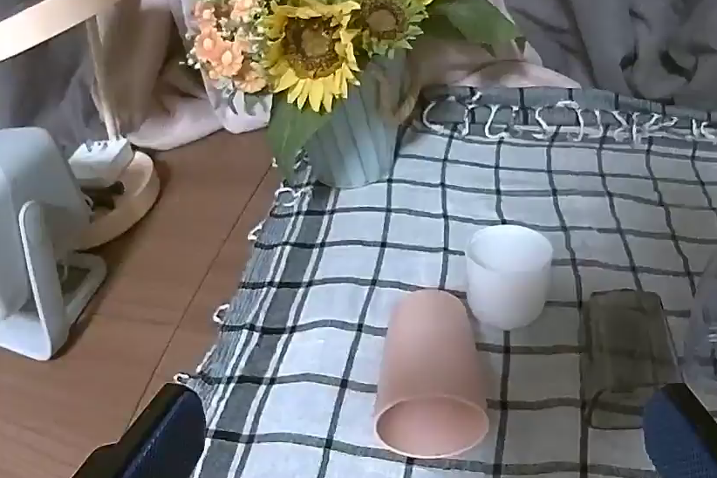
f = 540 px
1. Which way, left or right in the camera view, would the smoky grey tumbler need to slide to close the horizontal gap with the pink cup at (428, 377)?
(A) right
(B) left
B
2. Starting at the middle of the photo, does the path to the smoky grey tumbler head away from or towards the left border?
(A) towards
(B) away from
B
